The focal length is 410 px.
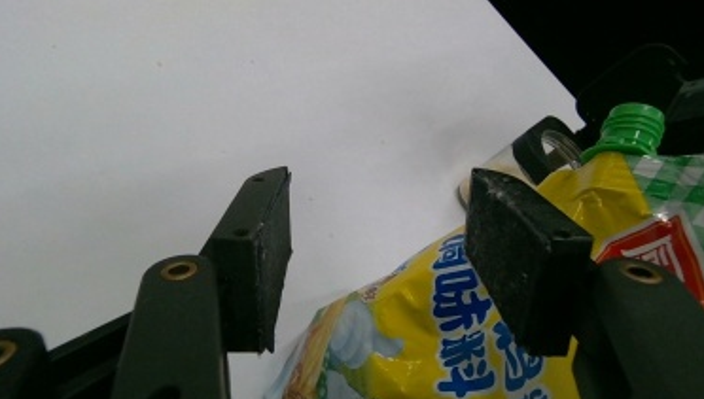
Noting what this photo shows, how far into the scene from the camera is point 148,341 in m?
0.056

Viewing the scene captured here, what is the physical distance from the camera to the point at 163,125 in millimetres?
259

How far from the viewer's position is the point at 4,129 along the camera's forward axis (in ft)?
0.694

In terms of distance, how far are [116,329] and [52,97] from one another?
0.229m

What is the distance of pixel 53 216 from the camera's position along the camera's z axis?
0.666 ft

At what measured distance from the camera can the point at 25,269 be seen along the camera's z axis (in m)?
0.187

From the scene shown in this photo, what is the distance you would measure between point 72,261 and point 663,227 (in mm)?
239

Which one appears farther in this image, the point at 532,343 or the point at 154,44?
the point at 154,44

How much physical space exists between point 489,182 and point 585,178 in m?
0.059

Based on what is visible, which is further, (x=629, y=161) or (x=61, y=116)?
(x=61, y=116)

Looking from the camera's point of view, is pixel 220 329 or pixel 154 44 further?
pixel 154 44

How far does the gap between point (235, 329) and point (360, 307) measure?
0.324 ft

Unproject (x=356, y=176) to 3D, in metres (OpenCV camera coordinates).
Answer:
(0.003, -0.018, 0.318)

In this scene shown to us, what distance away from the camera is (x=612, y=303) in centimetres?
6.5

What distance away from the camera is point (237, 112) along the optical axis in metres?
0.293

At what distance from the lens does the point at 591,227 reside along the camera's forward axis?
0.128 metres

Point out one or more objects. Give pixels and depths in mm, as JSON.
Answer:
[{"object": "pouch", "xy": [409, 346], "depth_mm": 150}]

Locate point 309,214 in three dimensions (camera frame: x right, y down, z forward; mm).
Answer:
(-29, 10, 280)
